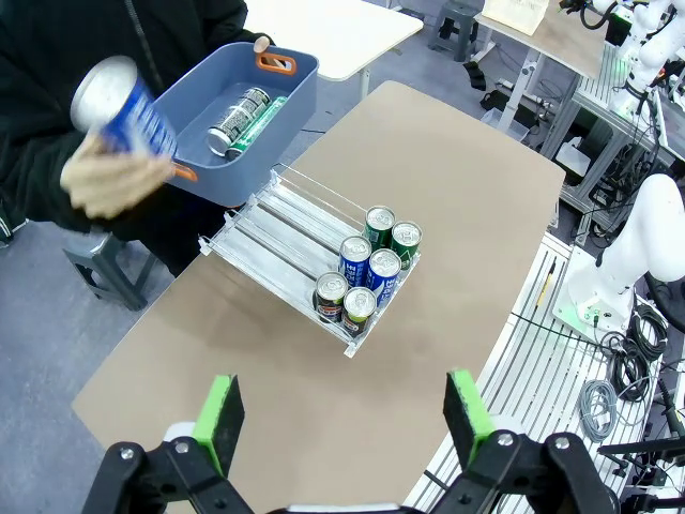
Could you tell me how far apart the spot at 654,91 and the dispenser at 272,231 really are?
A. 449.4 centimetres
B. 212.0 centimetres
B
Which is farther out, the dispenser at 272,231 or the black-grey can at 237,116?
A. the dispenser
B. the black-grey can
A
Depth to the bin at 282,130, please.
A. 53.2 centimetres
B. 28.7 centimetres
A
Depth of the spot at 243,342 from the viewer?
A. 34.1 centimetres
B. 269.6 centimetres
C. 135.4 centimetres
D. 68.0 centimetres
D
Say the depth of the spot at 600,443.
A. 146.1 centimetres
B. 71.1 centimetres
B
Depth reading at the spot at 667,164?
A. 130.8 centimetres
B. 61.6 centimetres
C. 29.0 centimetres
D. 13.7 centimetres
A
